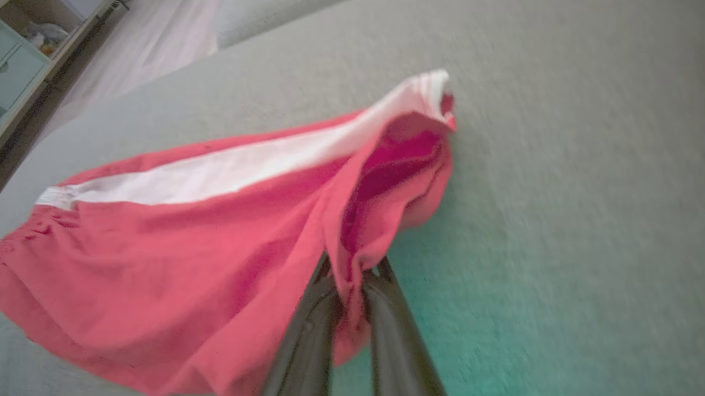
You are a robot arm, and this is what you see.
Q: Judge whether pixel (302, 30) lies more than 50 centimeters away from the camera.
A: No.
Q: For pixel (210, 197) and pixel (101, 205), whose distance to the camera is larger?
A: pixel (101, 205)
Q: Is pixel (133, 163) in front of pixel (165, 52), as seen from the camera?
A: Yes.
